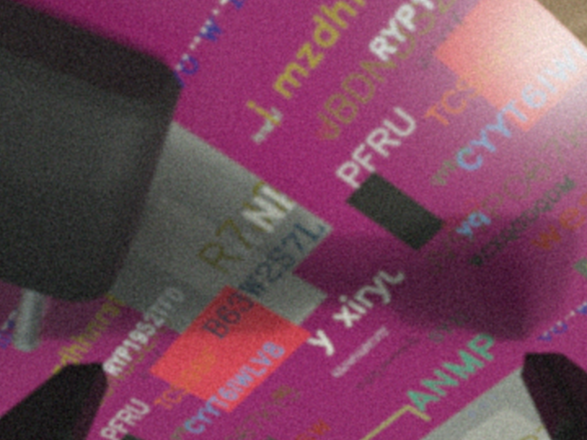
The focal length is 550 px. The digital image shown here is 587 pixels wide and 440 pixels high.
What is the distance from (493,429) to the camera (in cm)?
10.8

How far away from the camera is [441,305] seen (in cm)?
9.2

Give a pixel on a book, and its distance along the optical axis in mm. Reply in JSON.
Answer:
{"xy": [295, 175], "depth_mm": 80}

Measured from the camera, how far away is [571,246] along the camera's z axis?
0.084 m

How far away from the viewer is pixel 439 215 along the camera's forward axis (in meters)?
0.082

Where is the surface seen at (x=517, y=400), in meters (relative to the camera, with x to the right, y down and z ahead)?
(0.042, 0.034, 0.103)

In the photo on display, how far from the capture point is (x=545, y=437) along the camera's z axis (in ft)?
0.356

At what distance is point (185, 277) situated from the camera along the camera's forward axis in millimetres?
91

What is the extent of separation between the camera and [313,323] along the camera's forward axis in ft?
0.311

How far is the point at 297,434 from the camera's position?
0.363ft
